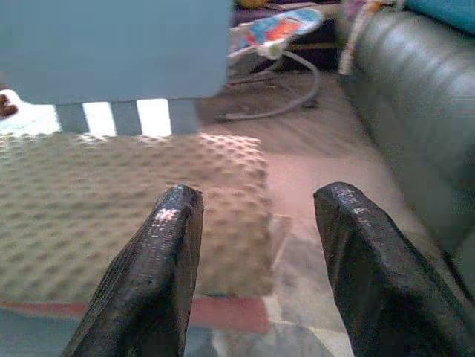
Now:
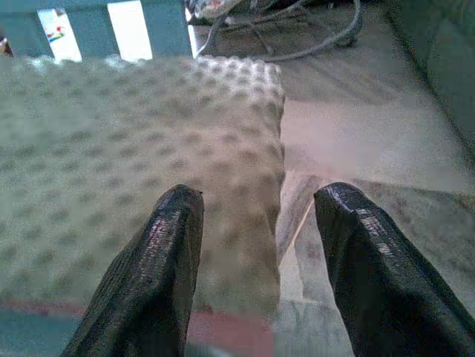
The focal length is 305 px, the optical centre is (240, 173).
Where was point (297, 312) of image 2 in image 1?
[277, 332]
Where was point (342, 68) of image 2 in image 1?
[307, 126]
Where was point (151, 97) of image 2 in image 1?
[181, 167]
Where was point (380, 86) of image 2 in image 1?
[338, 142]
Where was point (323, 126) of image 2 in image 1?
[292, 175]
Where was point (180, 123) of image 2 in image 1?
[205, 185]
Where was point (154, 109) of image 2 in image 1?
[185, 175]
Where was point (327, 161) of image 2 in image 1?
[297, 205]
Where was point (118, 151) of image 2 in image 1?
hidden
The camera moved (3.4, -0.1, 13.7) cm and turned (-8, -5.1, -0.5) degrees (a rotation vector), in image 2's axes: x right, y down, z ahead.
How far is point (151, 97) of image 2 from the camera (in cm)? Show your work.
Same point in image 1: (181, 167)
Lens distortion: small
Corrected for the turn = (181, 167) rotated by (8, 5.1, 0.5) degrees = (208, 124)
Shift in x = 208 − 151 = 57 px
Pixels from centre = 208 − 240 = -32 px
Depth = (focal length × move right − pixels from centre × move ahead) ÷ shift = (305 × 3.4 − (-32) × 13.7) ÷ 57 = (1037 − (-438.4)) ÷ 57 = 1475.4 ÷ 57 = 25.9 cm
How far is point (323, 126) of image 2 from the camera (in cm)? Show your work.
Same point in image 1: (292, 175)
Lens distortion: small
Corrected for the turn = (292, 175) rotated by (8, 5.1, 0.5) degrees = (321, 132)
Shift in y = 132 − 126 = 6 px, too small to triangulate
Depth ≈ 88.6 cm
